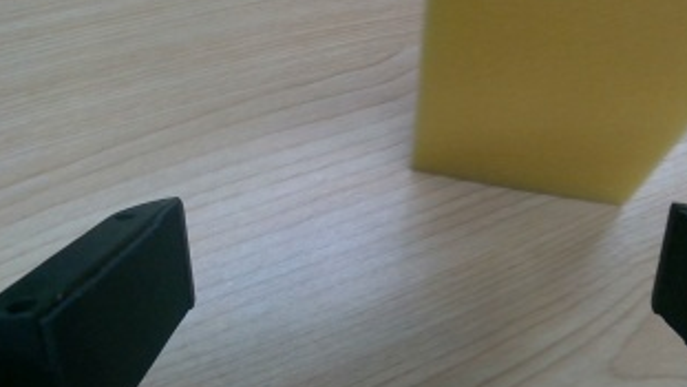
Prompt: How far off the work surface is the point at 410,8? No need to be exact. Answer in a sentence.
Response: The point at 410,8 is 0 cm above the work surface.

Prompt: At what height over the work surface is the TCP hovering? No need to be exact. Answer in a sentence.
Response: The fingertips are 3 cm off the work surface.

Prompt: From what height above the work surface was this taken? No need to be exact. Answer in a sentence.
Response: The camera is 14 cm above the work surface.

